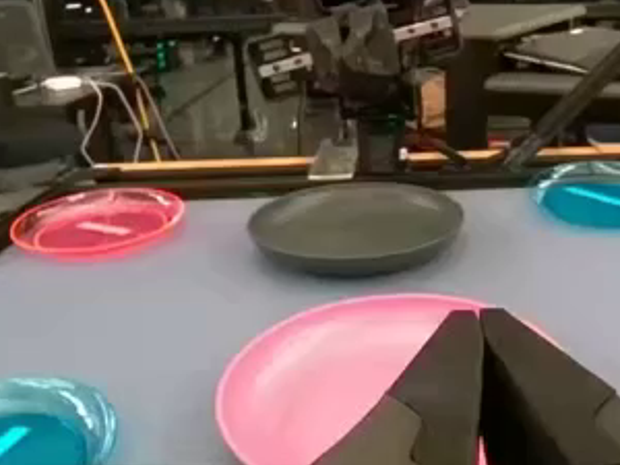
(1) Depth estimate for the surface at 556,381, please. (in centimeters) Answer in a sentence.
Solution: In camera coordinates, the surface at 556,381 has a depth of 7.5 cm.
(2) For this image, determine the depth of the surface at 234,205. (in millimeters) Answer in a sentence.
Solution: From the viewpoint of this photo, the surface at 234,205 is 751 mm away.
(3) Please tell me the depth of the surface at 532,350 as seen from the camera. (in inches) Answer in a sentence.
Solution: The surface at 532,350 lies at roughly 3.3 in from the camera.
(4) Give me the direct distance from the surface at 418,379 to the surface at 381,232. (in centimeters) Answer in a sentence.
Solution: The distance of the surface at 418,379 from the surface at 381,232 is about 55.6 cm.
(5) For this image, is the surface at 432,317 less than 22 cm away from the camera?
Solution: nope
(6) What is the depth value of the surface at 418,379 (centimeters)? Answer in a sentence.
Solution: The camera sees the surface at 418,379 at a depth of 7.7 cm.
